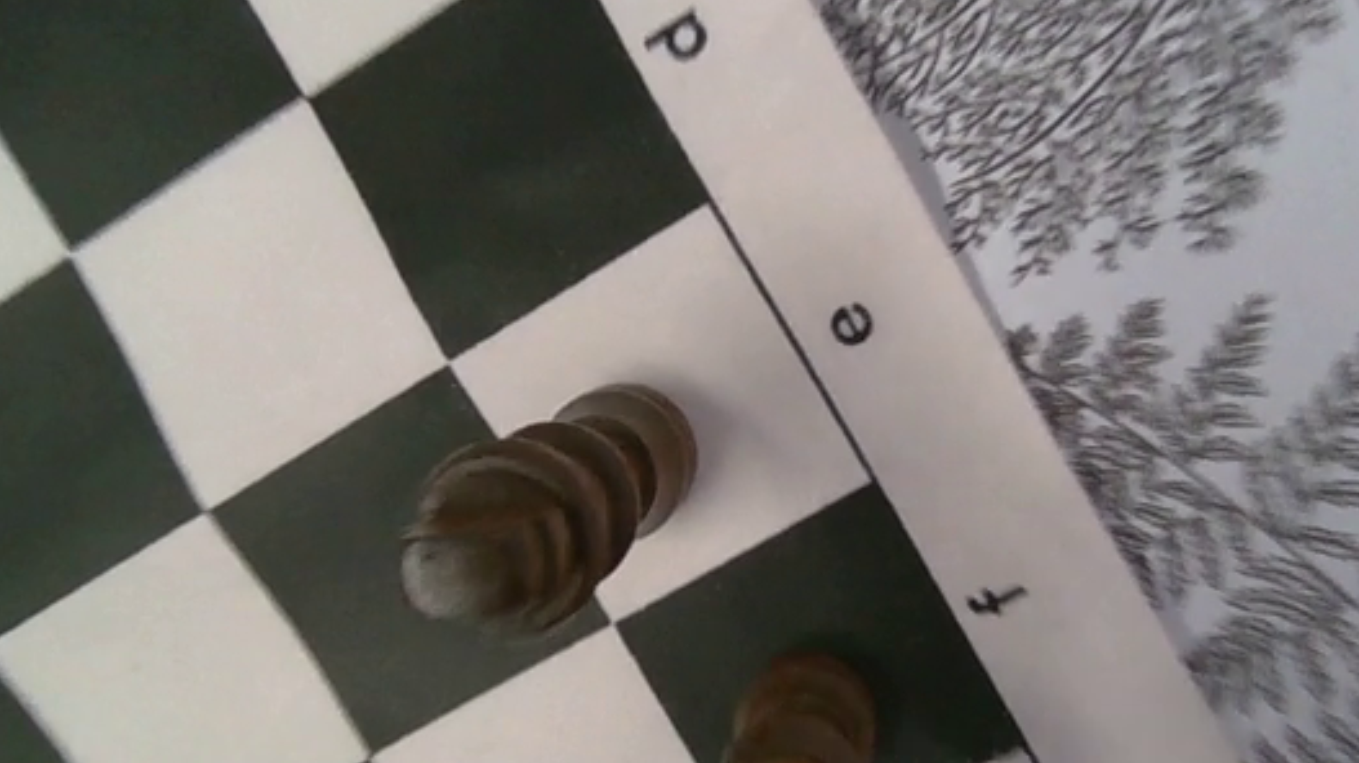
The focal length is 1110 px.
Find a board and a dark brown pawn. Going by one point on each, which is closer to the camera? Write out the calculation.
Board: at (248, 158), depth ≈ 13.4 cm
Dark brown pawn: at (545, 498), depth ≈ 8.7 cm
Comparison: 8.7 < 13.4
Closer to the camera: dark brown pawn
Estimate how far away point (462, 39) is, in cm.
13.0
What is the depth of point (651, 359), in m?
0.132
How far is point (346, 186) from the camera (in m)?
0.133
